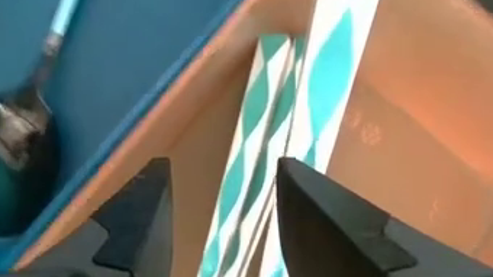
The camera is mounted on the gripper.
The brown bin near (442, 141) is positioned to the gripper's right.
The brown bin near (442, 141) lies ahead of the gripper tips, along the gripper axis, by 6 centimetres.
